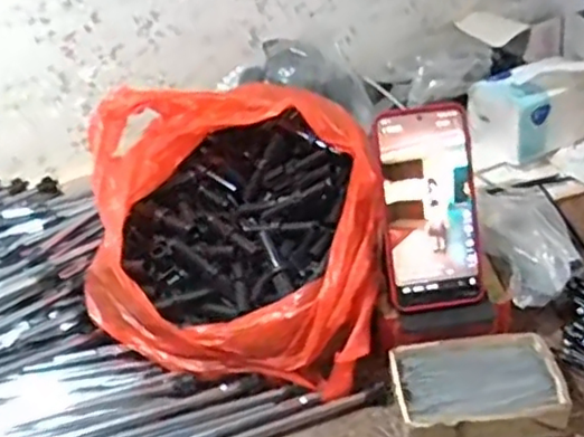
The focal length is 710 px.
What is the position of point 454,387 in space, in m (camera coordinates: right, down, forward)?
(0.130, 0.135, 0.550)

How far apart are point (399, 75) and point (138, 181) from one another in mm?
410

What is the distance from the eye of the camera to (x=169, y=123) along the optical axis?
666mm

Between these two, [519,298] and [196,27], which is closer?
[519,298]

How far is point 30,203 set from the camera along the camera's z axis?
2.661ft

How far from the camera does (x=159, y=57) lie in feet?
2.802

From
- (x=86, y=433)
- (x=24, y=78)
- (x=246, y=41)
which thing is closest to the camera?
(x=86, y=433)

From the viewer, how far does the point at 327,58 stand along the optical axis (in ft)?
2.790

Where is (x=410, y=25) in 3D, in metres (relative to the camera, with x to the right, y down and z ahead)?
(0.160, -0.259, 0.964)

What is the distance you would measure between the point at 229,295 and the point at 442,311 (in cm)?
18.2

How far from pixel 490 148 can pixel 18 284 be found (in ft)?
1.782

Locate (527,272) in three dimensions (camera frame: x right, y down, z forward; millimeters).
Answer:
(210, 48, 616)

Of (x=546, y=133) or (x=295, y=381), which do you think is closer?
(x=295, y=381)

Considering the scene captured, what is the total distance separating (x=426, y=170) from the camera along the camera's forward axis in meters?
0.581

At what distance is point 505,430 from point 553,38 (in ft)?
1.956

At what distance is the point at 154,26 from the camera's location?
2.739 feet

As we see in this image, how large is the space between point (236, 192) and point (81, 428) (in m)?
0.261

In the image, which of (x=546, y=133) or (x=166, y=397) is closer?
(x=166, y=397)

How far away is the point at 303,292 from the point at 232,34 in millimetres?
424

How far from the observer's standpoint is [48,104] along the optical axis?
83.5cm

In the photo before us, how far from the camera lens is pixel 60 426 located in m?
0.581

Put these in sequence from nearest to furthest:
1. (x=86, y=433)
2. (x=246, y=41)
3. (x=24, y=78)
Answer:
(x=86, y=433), (x=24, y=78), (x=246, y=41)

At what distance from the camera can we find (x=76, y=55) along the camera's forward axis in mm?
817
